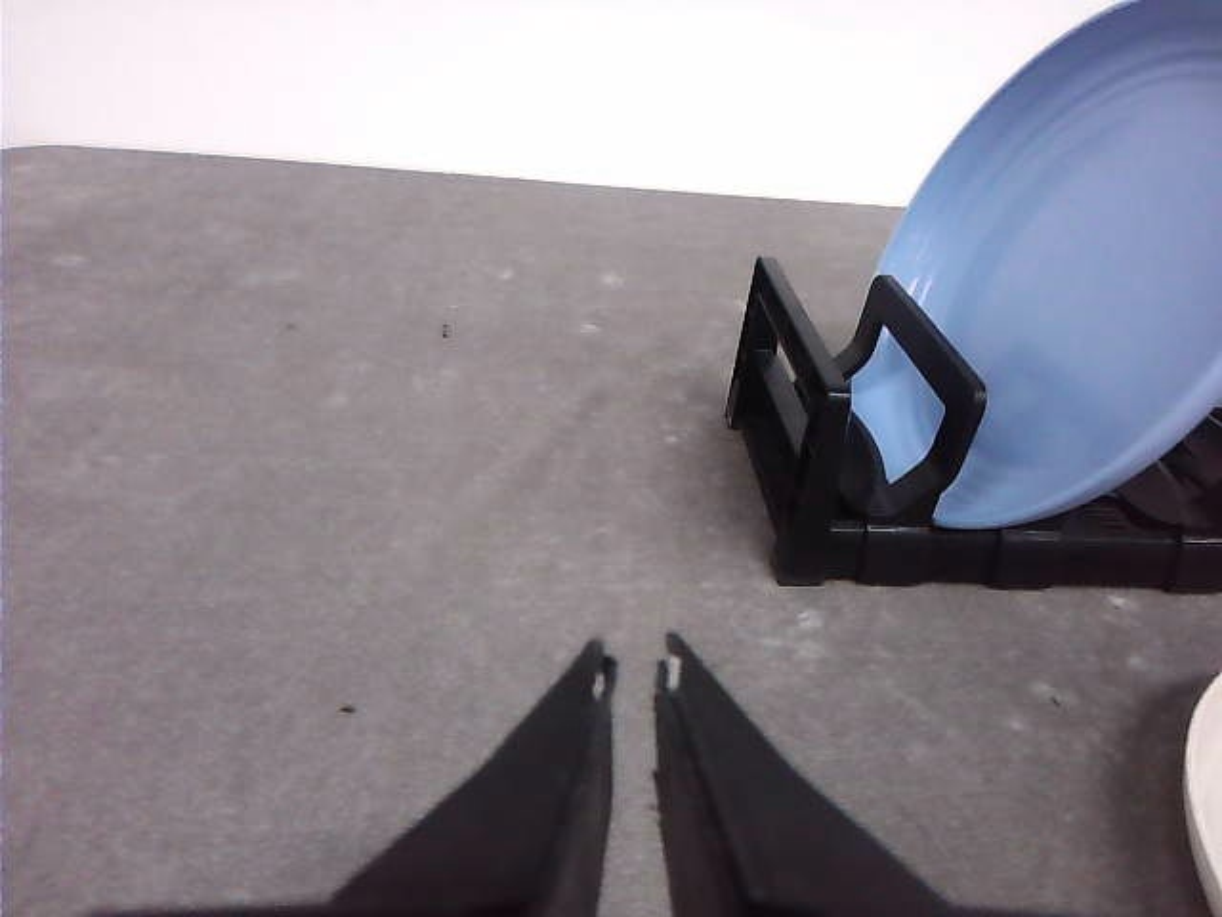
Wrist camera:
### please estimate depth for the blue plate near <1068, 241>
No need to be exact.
342 millimeters

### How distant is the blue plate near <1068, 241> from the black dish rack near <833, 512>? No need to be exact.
148 millimeters

